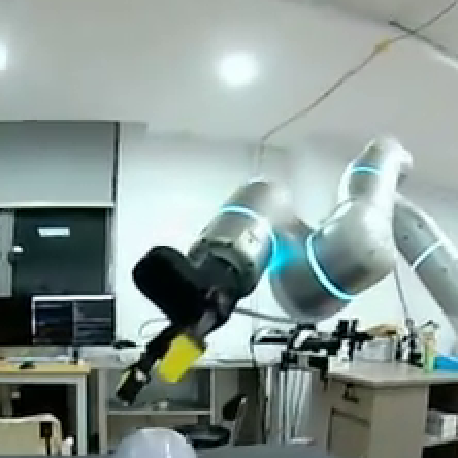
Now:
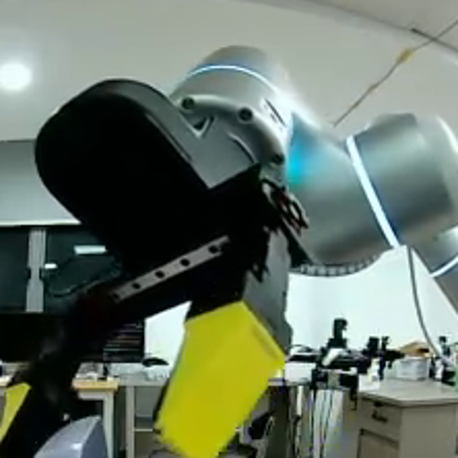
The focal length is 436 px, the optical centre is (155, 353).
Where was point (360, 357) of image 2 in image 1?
[329, 339]
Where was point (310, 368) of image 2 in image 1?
[280, 349]
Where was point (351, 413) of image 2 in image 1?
[322, 394]
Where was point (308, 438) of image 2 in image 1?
[278, 418]
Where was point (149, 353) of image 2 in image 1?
[120, 336]
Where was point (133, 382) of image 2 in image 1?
[104, 366]
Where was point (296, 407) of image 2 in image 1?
[265, 387]
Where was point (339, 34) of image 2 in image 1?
[317, 24]
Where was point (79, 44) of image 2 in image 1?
[56, 27]
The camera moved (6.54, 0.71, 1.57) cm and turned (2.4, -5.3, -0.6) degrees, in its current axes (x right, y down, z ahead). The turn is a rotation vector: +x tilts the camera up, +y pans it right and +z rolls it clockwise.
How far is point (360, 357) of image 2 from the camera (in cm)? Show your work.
In image 1: (329, 339)
Lens distortion: too large to triangulate
Depth by eye ~ 196.7 cm
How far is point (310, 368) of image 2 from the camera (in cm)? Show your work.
In image 1: (280, 349)
Lens distortion: too large to triangulate
Depth by eye ~ 254.1 cm
